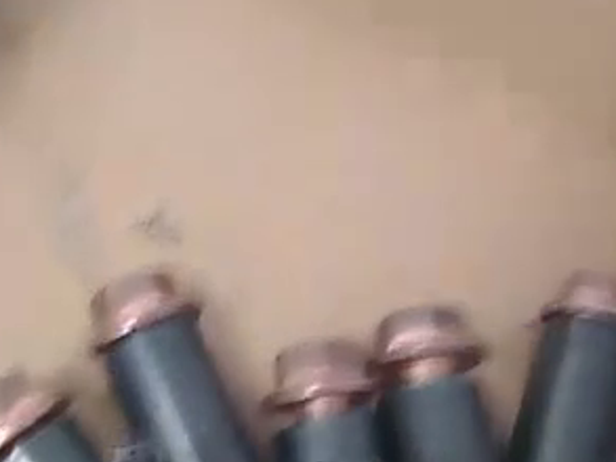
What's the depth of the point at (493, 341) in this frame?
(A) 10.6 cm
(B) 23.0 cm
(B) 23.0 cm
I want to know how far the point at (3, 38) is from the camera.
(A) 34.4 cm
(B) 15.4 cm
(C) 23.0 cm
(C) 23.0 cm
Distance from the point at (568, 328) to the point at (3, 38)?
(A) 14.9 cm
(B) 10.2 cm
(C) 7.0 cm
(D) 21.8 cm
(A) 14.9 cm
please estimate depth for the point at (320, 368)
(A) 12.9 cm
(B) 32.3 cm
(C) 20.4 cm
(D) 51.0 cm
(C) 20.4 cm
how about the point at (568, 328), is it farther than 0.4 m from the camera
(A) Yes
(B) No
(B) No
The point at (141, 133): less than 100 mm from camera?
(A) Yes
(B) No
(B) No
